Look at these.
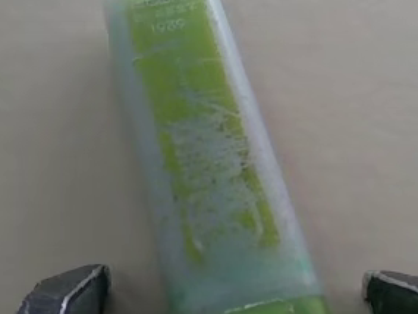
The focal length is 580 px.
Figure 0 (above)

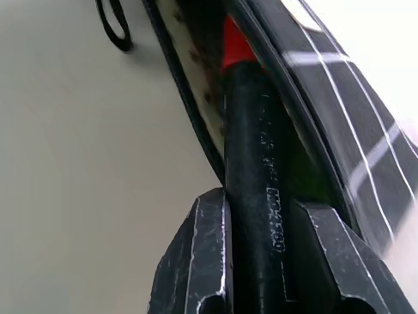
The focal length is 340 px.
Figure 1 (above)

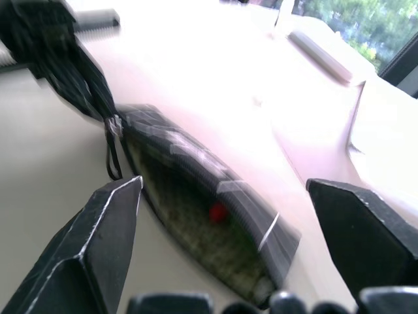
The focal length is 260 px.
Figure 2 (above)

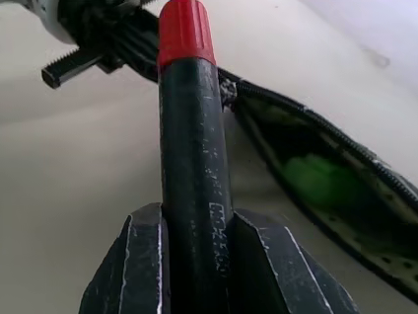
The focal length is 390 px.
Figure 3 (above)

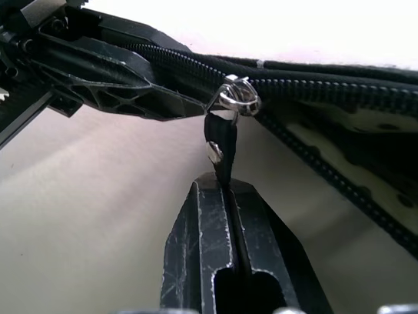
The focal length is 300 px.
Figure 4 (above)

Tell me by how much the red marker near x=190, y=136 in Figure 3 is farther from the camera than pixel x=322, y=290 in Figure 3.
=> My estimate is 37 mm.
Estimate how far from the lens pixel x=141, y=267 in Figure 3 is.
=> The camera is 65 mm from pixel x=141, y=267 in Figure 3.
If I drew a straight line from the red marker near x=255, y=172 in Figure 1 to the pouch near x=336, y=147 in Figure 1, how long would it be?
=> Roughly 24 mm in a straight line.
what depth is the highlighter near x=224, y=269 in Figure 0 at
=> Depth: 90 mm.
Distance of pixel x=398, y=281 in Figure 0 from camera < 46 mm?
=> No.
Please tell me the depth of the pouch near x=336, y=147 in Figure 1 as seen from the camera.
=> About 90 mm.
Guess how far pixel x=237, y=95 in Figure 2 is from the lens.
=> It's 425 mm away.
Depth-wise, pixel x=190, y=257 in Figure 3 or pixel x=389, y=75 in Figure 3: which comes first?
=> It's pixel x=190, y=257 in Figure 3.
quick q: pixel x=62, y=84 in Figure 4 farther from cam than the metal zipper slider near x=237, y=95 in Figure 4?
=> Yes.
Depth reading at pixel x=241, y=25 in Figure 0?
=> 133 mm or so.
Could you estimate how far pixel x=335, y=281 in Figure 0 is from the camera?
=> 101 mm or so.
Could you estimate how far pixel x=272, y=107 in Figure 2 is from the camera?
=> Pixel x=272, y=107 in Figure 2 sits about 431 mm away.
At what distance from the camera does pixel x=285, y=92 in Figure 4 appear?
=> 68 mm, roughly.
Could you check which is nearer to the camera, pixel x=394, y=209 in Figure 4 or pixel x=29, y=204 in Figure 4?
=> Pixel x=394, y=209 in Figure 4, by the look of it.
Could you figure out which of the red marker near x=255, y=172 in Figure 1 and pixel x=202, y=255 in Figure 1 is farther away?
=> The red marker near x=255, y=172 in Figure 1 is deeper.
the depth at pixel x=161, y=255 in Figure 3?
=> It's about 69 mm away.
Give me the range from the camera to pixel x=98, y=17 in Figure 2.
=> I'd say 199 mm.
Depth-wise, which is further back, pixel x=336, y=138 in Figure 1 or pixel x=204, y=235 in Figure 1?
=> That's pixel x=336, y=138 in Figure 1.
